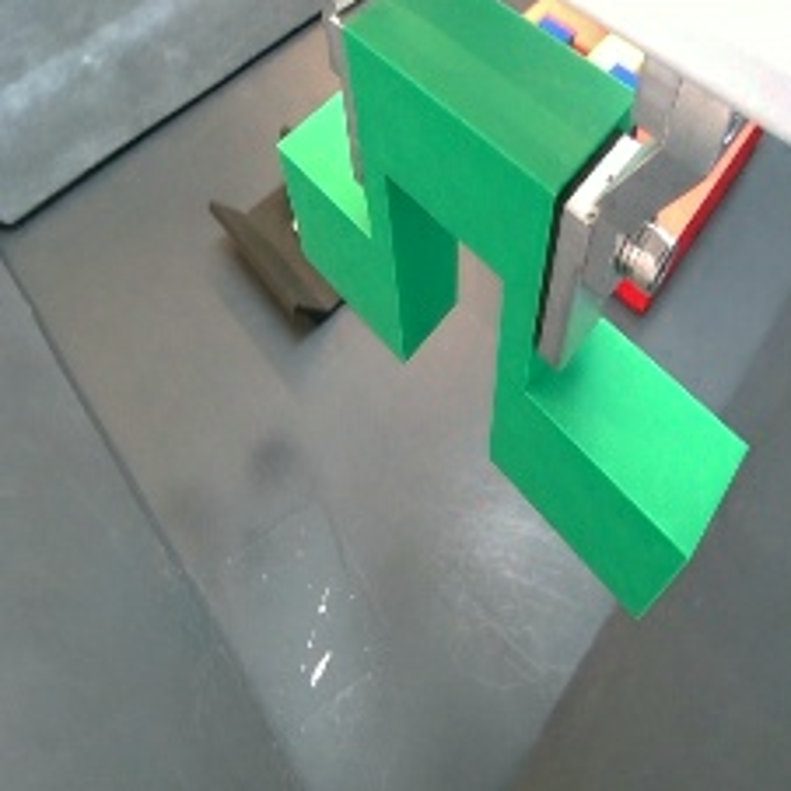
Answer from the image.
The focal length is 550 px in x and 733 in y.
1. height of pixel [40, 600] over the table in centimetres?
It's 6.5 cm up.
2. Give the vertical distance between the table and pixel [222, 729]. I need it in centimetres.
It's 2.3 cm up.
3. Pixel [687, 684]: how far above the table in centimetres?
It's 6.0 cm up.
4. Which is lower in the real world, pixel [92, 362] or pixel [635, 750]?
Pixel [92, 362] is lower.
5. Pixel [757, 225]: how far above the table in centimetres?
It's 0.0 cm up.
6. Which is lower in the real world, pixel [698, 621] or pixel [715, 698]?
Pixel [698, 621] is lower.
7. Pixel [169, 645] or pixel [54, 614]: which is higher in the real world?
It's pixel [54, 614].
